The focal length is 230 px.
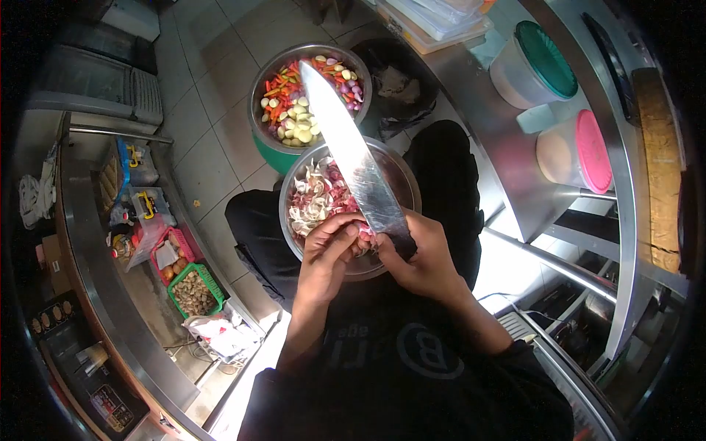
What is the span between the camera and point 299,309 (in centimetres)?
31.4

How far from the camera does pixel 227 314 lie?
3.067ft

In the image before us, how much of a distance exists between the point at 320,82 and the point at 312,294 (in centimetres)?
26.1

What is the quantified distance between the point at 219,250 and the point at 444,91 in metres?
1.359

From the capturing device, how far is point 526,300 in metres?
1.070

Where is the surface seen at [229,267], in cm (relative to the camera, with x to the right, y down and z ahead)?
(-72.9, 26.8, 117.8)

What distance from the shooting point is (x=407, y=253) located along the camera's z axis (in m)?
0.298

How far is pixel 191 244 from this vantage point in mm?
931

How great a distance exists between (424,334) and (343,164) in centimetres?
26.4

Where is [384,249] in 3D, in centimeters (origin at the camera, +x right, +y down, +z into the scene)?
(4.0, 3.4, 27.6)

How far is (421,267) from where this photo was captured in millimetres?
257

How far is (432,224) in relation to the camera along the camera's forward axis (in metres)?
0.256

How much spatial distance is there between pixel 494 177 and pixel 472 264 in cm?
39.3

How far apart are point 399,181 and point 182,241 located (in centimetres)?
105.6

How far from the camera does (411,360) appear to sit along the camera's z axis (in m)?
0.232

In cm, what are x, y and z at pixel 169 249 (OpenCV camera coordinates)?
(-92.3, 14.1, 85.4)

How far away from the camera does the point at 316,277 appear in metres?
0.293
